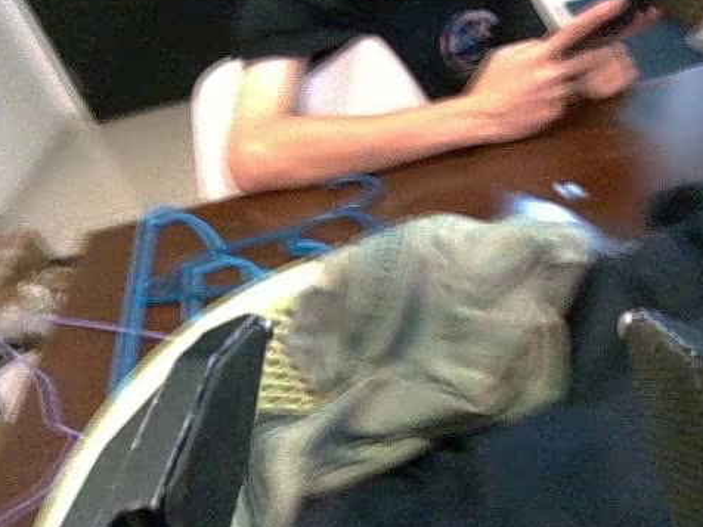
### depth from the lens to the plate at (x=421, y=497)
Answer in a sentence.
I don't see the plate anywhere in the frame.

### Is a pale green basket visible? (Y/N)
Y

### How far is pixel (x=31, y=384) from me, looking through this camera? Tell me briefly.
Somewhere near 511 millimetres.

